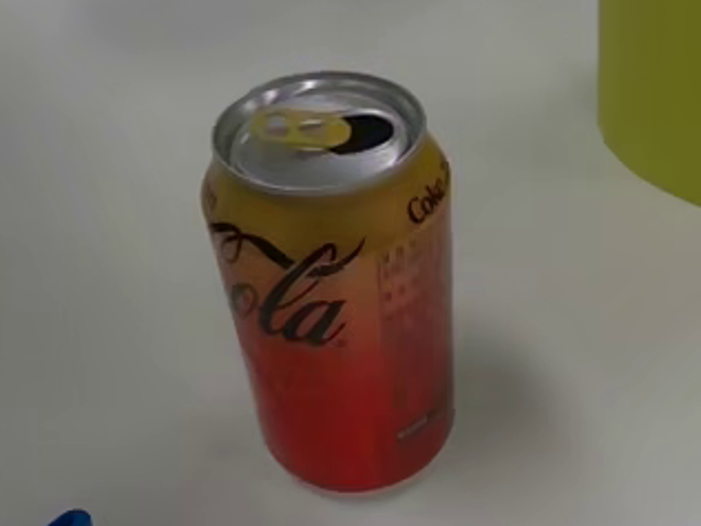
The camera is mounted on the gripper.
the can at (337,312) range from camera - 22.5 cm.
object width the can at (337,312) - 6.4 cm.
